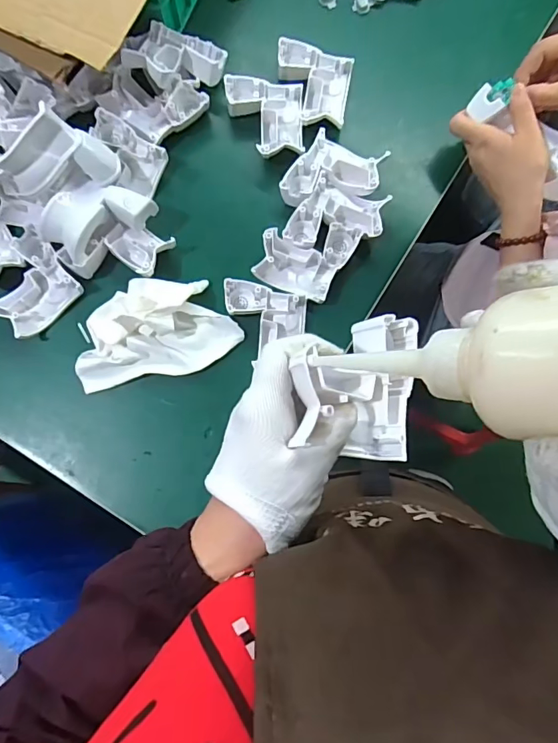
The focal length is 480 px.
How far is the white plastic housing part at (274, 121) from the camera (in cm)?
58.8
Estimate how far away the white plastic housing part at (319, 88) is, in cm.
60.0
